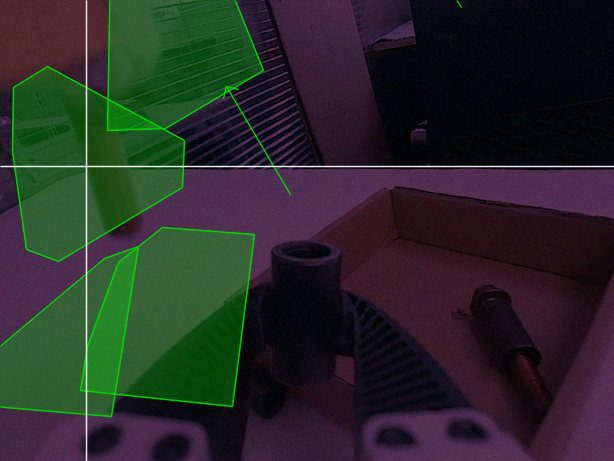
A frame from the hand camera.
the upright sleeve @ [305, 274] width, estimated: 2.1 centimeters
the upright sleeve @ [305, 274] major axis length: 3.9 centimeters
